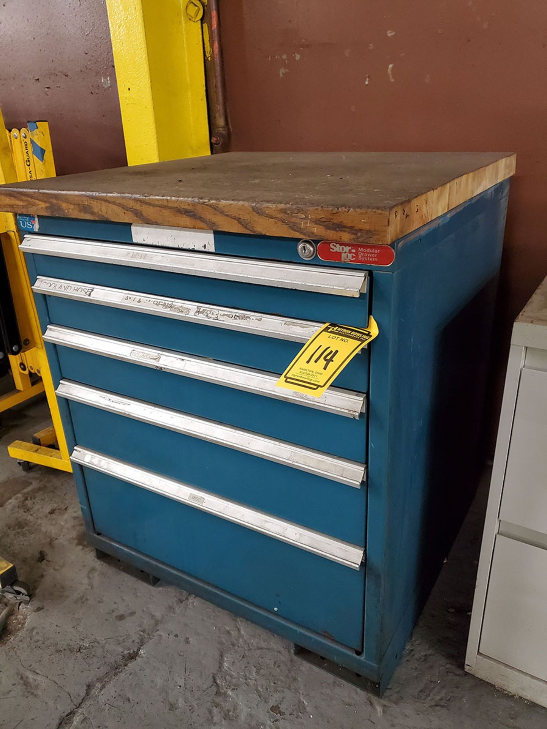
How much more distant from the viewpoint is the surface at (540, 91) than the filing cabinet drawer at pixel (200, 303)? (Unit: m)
approx. 0.36 m

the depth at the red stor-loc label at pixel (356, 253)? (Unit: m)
approx. 1.06 m

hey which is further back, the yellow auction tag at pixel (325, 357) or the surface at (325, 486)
the surface at (325, 486)

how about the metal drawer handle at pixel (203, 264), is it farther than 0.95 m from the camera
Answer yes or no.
yes

